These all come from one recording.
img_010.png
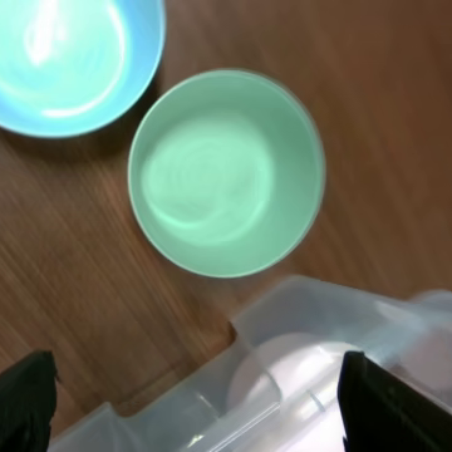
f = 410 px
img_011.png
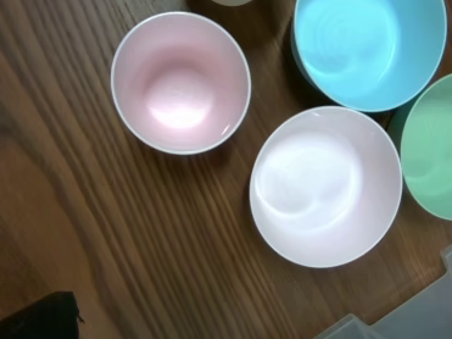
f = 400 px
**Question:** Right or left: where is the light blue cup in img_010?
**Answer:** Left.

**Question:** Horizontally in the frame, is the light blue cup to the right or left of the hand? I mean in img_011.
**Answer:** Right.

